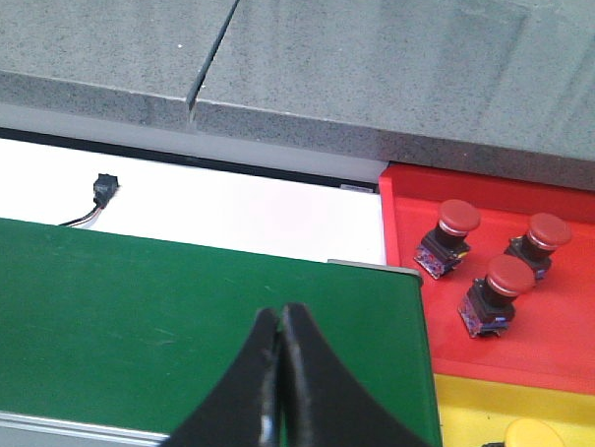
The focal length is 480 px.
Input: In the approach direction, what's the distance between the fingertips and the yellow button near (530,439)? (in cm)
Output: approximately 13.4 centimeters
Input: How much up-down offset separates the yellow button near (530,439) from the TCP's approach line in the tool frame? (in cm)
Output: 16.3 centimeters down
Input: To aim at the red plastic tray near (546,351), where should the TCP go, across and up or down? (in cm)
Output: 23.2 centimeters right / 19.5 centimeters down
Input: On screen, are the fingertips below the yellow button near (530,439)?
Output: no
